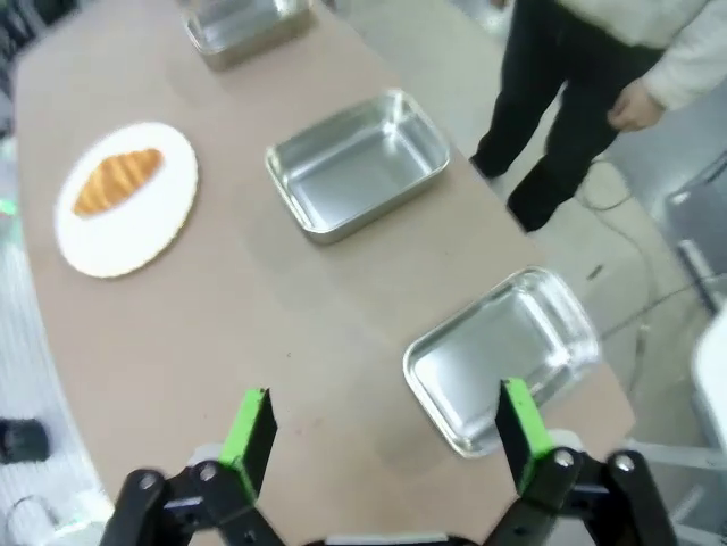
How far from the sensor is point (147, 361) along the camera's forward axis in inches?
16.67

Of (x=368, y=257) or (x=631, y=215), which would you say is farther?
(x=631, y=215)

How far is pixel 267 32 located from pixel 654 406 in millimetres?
1665

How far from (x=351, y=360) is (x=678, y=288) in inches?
63.80

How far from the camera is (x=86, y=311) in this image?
17.30 inches

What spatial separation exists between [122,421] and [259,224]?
0.288m

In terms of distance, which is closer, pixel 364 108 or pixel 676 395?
pixel 364 108

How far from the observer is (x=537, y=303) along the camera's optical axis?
422 mm

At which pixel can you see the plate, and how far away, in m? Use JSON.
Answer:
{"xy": [125, 245], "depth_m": 0.449}

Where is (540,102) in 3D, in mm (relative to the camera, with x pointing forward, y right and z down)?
(964, 474, -481)

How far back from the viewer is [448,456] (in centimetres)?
39.4

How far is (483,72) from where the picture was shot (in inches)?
66.23

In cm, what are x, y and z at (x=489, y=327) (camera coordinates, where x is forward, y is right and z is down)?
(42.7, 13.5, 4.9)

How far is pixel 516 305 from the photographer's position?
0.429m

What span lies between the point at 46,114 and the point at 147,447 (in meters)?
0.609

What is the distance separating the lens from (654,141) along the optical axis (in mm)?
1545

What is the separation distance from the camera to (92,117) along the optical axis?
0.525m

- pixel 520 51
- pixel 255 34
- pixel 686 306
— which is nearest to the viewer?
pixel 255 34

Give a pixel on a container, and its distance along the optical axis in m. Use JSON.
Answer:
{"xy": [500, 358], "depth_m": 0.419}
